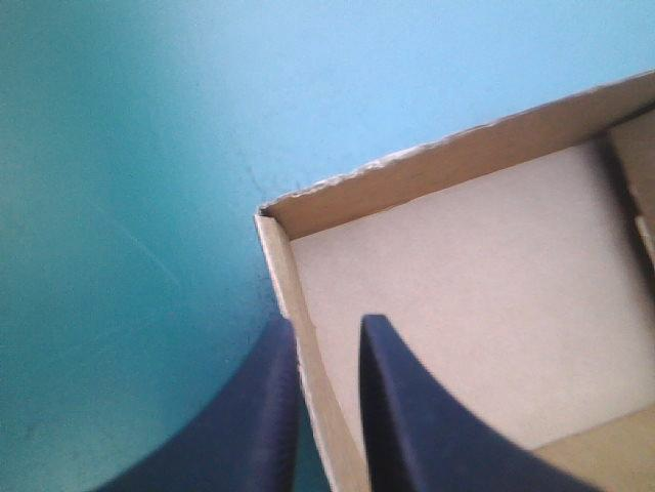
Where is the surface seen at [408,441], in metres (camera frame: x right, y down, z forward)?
(0.012, 0.030, 0.069)

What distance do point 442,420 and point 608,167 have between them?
13.65 inches

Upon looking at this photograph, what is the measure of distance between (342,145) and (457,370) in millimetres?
173

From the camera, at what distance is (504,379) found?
13.21 inches

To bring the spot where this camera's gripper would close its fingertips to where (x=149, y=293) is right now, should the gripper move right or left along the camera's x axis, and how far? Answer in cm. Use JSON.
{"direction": "left", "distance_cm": 11.9}

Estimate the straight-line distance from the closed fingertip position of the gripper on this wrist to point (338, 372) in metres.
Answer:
0.22

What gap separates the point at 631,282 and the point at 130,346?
0.34 metres

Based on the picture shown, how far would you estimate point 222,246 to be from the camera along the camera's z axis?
0.35m

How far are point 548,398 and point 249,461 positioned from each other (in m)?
0.32

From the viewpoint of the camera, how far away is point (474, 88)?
1.216ft

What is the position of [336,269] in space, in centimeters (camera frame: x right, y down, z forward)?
(0.9, 3.3, 34.6)

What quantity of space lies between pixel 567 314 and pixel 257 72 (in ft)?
0.90

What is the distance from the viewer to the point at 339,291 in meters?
0.34

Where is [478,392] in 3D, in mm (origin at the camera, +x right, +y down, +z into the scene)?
(101, 112, 334)

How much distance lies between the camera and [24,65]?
1.211 feet

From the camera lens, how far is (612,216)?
35.5 cm

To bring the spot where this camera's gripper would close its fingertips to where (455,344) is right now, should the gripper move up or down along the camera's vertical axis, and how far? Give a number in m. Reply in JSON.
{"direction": "down", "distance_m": 0.051}

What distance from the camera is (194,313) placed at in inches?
13.49

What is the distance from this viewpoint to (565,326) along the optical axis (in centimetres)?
34.2

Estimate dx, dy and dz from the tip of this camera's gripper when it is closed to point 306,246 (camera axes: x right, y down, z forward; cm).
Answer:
(-1.3, -1.4, 22.8)

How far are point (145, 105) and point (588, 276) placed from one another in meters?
0.33

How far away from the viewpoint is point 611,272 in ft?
1.14
